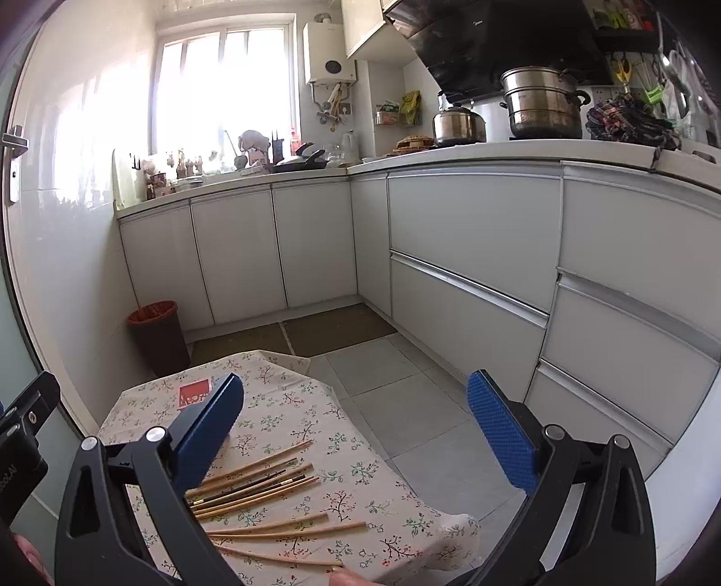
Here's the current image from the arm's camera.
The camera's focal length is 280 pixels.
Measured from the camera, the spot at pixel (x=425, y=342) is 104.2 cm away.
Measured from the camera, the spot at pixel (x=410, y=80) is 142.1 cm away.
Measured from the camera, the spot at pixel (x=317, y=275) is 147.4 cm away.
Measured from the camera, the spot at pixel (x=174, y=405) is 53.1 cm away.
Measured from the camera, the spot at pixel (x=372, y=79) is 140.2 cm away.
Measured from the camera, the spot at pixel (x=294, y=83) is 154.9 cm away.
